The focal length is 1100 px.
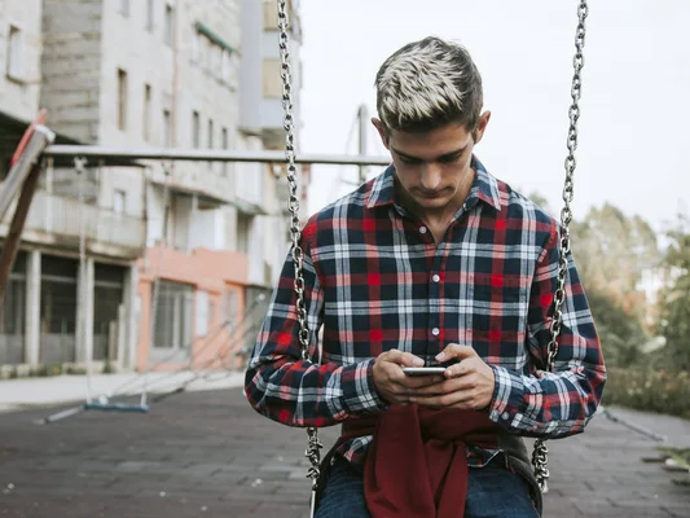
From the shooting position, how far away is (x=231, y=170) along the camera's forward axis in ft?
133

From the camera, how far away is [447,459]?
2.44m

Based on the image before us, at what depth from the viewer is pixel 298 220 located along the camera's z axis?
109 inches

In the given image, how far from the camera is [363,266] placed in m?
2.63

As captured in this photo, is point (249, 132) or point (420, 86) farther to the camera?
point (249, 132)

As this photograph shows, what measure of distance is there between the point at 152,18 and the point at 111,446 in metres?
25.1

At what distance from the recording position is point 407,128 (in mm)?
2394

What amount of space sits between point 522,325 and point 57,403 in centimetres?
1409

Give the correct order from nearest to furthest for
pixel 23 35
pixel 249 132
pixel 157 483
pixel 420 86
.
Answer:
1. pixel 420 86
2. pixel 157 483
3. pixel 23 35
4. pixel 249 132

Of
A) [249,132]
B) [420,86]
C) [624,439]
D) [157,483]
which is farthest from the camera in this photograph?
[249,132]

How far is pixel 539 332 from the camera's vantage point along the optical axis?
2666 mm

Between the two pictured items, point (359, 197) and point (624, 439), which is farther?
point (624, 439)

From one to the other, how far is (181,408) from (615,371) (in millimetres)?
8649

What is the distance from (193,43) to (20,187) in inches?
1153

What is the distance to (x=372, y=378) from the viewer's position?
2.42 meters

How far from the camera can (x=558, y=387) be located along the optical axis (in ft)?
8.24

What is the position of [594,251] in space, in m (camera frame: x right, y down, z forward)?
(11.87, -0.34, 52.53)

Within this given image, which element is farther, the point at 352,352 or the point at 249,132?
the point at 249,132

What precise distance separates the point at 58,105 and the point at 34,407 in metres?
16.2

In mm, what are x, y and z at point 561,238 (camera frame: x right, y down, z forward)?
(517, -48, 2645)

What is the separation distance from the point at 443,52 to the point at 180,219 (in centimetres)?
3533

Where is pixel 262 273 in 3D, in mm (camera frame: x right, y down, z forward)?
(-3323, 597, 44257)

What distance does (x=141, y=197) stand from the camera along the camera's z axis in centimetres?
3302
